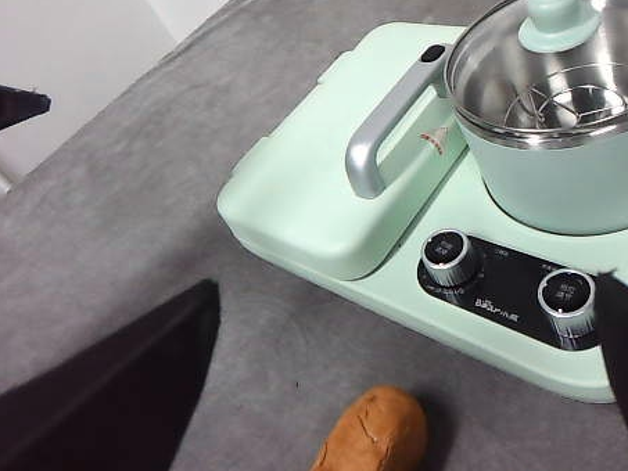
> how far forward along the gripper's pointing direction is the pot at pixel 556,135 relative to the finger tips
22.1 cm
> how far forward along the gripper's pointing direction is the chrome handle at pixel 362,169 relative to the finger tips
29.4 cm
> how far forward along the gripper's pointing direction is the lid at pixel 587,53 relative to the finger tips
28.6 cm
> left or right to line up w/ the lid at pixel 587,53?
Right
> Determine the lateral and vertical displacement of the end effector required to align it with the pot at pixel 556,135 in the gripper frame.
Right by 8.3 cm, then down by 4.7 cm
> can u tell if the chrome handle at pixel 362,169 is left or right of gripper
Left
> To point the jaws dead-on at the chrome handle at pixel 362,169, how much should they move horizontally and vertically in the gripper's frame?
Left by 3.1 cm, then down by 9.9 cm
